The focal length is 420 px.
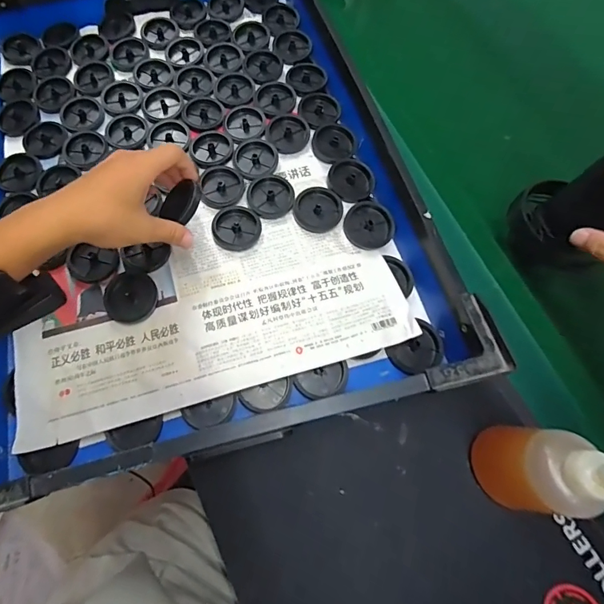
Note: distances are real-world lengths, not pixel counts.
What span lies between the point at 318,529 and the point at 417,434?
4.88 inches

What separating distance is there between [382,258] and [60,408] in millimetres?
352

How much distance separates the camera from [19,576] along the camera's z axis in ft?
3.248

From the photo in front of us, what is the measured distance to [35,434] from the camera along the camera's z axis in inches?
14.45

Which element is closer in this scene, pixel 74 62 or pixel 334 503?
pixel 334 503

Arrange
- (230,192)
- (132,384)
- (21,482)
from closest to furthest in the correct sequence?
1. (21,482)
2. (132,384)
3. (230,192)

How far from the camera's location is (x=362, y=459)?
422 millimetres

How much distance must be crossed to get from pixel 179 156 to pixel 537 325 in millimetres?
418

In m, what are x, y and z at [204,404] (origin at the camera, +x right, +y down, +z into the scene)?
(-0.097, 0.095, 0.405)

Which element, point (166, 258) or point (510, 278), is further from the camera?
point (510, 278)

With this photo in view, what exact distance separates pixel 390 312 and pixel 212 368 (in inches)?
7.25

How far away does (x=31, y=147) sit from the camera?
17.52 inches

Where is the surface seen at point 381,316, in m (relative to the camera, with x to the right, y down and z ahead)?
(0.074, 0.010, 0.435)

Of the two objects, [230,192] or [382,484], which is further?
[230,192]

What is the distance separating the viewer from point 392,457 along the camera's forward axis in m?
0.425

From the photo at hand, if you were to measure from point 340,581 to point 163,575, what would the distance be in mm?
191

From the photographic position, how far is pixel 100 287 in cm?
40.9

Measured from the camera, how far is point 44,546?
1023mm

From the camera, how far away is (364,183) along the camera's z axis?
477 millimetres

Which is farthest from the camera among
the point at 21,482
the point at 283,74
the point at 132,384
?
the point at 283,74

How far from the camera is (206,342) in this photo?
0.405 meters

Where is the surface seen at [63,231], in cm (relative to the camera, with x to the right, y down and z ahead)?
(-17.6, -5.2, 27.8)

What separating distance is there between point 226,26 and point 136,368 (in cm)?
47.7
